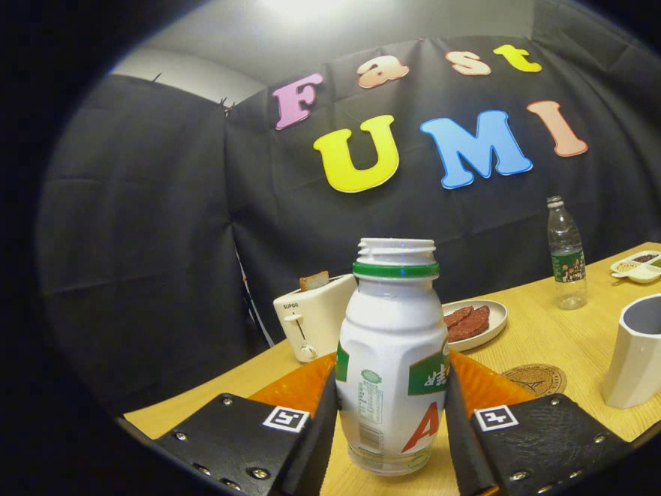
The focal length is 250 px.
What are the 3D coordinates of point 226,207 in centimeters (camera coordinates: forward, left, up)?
(101.9, 47.5, 20.1)

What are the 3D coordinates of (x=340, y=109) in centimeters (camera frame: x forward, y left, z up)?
(88.7, 0.2, 66.0)

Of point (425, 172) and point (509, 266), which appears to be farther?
point (425, 172)

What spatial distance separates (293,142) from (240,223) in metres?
0.442

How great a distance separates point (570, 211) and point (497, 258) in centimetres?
33.7

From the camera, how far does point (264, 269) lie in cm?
96.9

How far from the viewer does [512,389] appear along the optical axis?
0.067m

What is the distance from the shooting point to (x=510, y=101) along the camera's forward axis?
574 millimetres

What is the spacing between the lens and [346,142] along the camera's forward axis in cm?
86.7

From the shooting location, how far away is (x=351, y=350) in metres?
0.097

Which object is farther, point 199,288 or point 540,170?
point 199,288

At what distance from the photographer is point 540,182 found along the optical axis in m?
0.562

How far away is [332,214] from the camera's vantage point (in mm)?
887

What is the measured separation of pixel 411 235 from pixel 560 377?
0.679 metres

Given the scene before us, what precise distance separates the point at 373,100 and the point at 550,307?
1002 mm

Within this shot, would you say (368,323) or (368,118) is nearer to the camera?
(368,323)

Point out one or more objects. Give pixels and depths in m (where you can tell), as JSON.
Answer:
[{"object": "cup", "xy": [649, 350]}, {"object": "uncapped bottle", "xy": [392, 365], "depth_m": 0.085}]

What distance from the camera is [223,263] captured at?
0.946 m
